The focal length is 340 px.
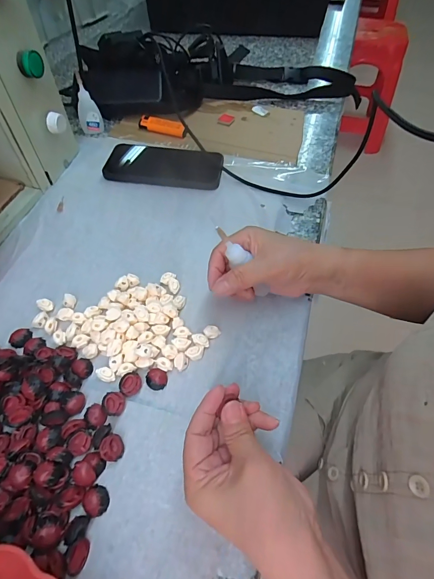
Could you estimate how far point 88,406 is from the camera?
0.298 metres

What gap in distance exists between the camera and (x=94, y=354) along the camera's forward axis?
321mm

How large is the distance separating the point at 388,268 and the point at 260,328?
5.82 inches

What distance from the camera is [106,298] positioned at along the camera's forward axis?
352 millimetres

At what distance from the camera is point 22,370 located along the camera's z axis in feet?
0.995

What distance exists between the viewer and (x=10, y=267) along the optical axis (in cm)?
38.3

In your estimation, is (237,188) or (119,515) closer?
(119,515)

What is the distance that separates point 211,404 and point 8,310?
0.804 feet

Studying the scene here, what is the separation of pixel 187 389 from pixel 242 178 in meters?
0.302

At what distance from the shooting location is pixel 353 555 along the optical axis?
294 mm

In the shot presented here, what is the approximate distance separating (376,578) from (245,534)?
93 millimetres

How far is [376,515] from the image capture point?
9.23 inches

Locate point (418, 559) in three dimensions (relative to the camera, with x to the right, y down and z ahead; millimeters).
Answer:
(113, 152, 194)

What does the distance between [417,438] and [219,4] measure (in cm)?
93.7

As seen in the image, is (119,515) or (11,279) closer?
(119,515)

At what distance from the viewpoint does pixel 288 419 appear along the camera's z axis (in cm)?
29.9

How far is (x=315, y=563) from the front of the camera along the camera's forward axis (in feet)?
0.681

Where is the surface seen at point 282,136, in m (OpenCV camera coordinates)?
(0.108, -0.255, 0.550)

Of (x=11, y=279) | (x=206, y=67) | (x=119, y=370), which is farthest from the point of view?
(x=206, y=67)

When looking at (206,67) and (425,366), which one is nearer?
(425,366)

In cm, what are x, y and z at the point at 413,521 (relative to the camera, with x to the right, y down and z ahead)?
(11.6, 13.8, 20.4)

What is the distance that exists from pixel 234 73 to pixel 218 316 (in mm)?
561

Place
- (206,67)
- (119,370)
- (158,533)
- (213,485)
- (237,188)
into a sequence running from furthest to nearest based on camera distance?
1. (206,67)
2. (237,188)
3. (119,370)
4. (158,533)
5. (213,485)
